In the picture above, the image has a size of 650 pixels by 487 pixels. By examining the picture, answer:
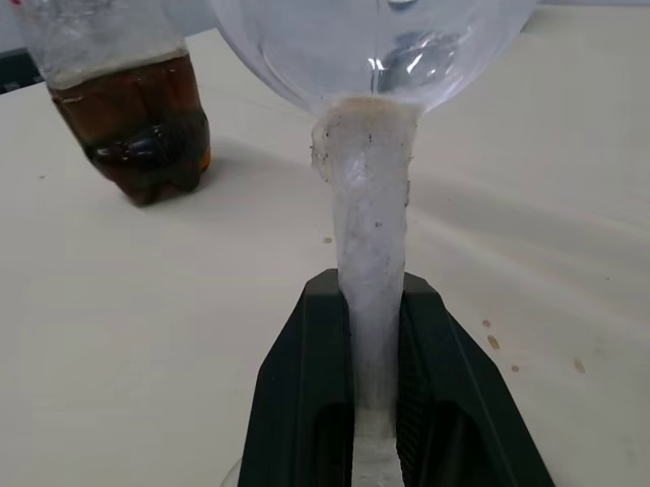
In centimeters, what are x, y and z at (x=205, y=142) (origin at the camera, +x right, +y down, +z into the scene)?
(-7.4, -6.5, 24.5)

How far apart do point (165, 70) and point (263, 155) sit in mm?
85

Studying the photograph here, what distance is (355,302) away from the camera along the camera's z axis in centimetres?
7.4

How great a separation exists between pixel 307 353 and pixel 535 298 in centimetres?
12.7

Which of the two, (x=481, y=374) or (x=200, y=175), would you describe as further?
(x=200, y=175)

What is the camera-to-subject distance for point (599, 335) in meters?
0.142

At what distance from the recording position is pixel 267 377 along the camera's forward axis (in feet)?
0.205

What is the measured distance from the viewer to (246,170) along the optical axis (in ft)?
0.867

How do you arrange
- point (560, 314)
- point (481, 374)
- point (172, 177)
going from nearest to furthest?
point (481, 374)
point (560, 314)
point (172, 177)

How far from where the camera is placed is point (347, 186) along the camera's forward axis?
7.4cm

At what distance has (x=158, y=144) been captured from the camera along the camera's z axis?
21.9 cm

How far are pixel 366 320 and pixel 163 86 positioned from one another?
19.5cm

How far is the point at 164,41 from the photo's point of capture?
0.211 meters

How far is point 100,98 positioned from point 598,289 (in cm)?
24.2

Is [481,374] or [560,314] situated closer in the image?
[481,374]

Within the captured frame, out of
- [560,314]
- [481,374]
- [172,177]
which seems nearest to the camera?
[481,374]

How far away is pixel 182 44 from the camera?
22.1 cm

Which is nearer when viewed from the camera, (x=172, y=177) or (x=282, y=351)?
(x=282, y=351)

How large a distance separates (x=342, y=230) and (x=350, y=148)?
0.60 inches

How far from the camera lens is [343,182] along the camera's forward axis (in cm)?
7.4

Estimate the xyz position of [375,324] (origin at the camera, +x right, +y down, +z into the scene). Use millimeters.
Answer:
(9, 14, 73)

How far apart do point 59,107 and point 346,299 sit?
198 millimetres

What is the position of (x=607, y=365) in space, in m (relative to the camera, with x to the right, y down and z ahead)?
(0.094, 0.040, 0.132)
